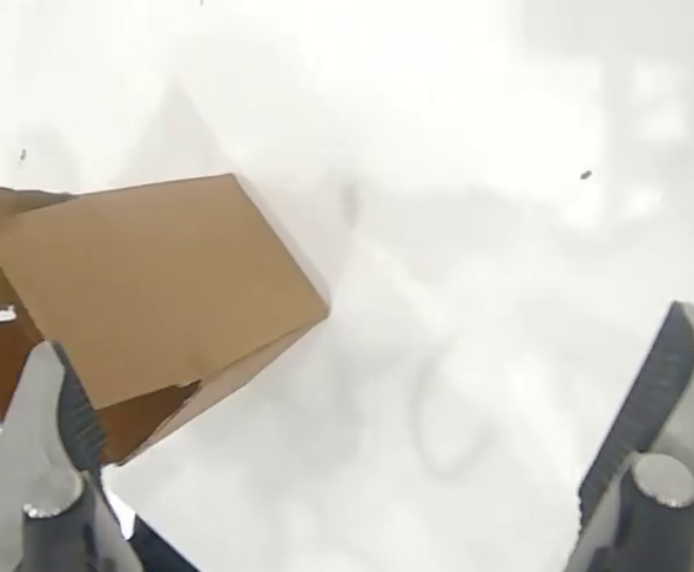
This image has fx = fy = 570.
Q: Okay, the point at (483, 444) versus the carton located at (155, 281): which one's closer to the camera?
A: the carton located at (155, 281)
Q: How far off is the point at (502, 139) from whoever took this picture? Write numbers in words.
A: nineteen centimetres
Q: Depth reading at the point at (53, 103)? Write numbers in words.
A: thirty centimetres
Q: In this image, which is closer: the point at (586, 222) or the point at (173, 72)?
A: the point at (586, 222)
Q: How far would I have to move to get from the carton located at (155, 281) to the point at (53, 103) in a straight line? Write numbers in words.
A: seventeen centimetres
Q: The point at (477, 336) and the point at (534, 96): which one is nearer to the camera?
A: the point at (534, 96)
Q: How far apart, point to point, are the point at (502, 139) and the point at (483, 444)? Write numbers in words.
A: twelve centimetres
